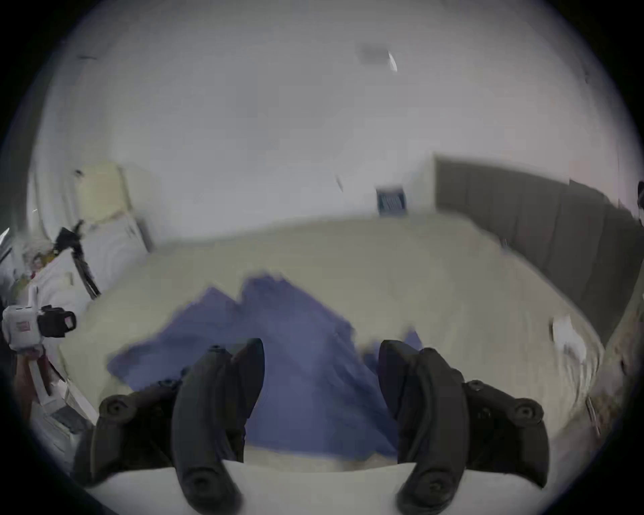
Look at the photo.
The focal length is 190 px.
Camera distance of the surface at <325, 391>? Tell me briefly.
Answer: About 23.0 centimeters.
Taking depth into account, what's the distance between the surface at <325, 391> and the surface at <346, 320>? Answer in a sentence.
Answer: The distance is about 16.5 centimeters.
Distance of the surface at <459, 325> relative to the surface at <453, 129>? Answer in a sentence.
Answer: They're about 122.2 centimeters apart.
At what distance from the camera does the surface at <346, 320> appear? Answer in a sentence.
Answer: The camera is 37.6 centimeters from the surface at <346, 320>.
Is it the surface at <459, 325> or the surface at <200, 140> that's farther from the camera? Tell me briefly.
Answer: Looks like the surface at <200, 140>.
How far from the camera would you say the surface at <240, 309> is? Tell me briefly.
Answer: Estimated at 41.1 centimeters.
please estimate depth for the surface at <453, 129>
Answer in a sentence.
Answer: I'd estimate 83.1 centimeters.
